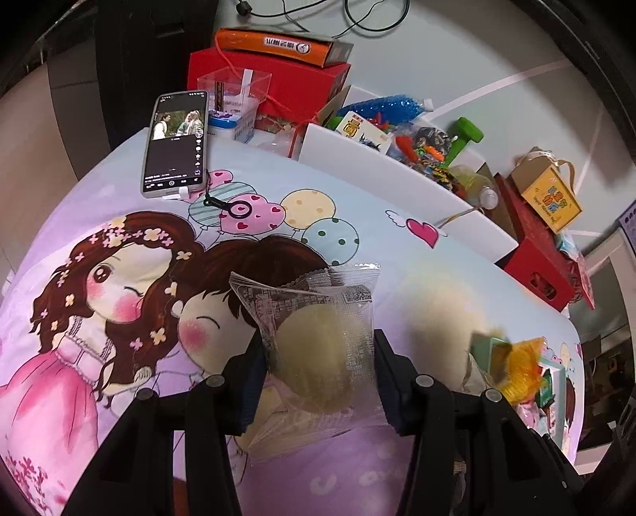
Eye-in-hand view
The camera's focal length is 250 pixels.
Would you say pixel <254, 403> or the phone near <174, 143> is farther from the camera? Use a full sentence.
Comparing how far pixel <254, 403> and the phone near <174, 143> are from the camera, the farther is the phone near <174, 143>.

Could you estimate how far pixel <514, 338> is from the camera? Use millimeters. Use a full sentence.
In this image, the depth of pixel <514, 338> is roughly 273 millimeters.

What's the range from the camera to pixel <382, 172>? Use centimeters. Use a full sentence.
Looking through the camera, pixel <382, 172> is about 31.9 centimeters away.

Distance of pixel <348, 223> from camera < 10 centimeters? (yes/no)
no

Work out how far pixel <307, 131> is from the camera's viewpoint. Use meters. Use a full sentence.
The camera sees pixel <307, 131> at a depth of 0.309 meters.

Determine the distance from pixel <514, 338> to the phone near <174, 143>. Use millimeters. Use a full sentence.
The estimated distance from the phone near <174, 143> to pixel <514, 338> is 536 millimeters.

